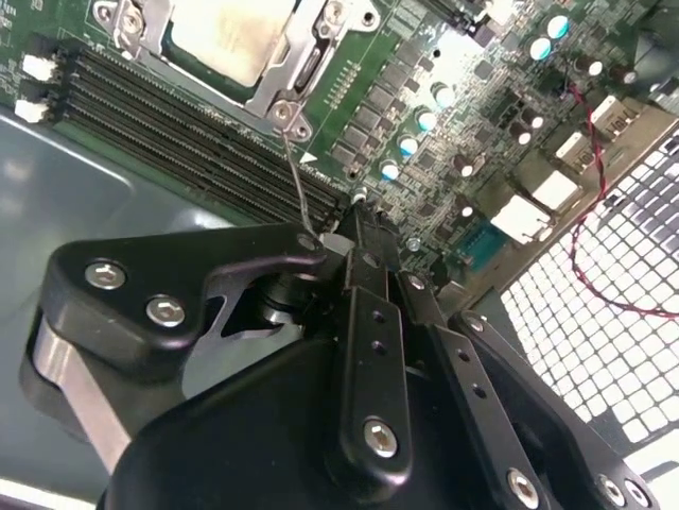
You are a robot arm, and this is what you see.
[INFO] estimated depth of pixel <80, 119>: 19.4 cm.
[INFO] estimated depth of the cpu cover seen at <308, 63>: 17.7 cm.
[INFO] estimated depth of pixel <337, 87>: 18.6 cm.
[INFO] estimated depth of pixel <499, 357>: 10.5 cm.
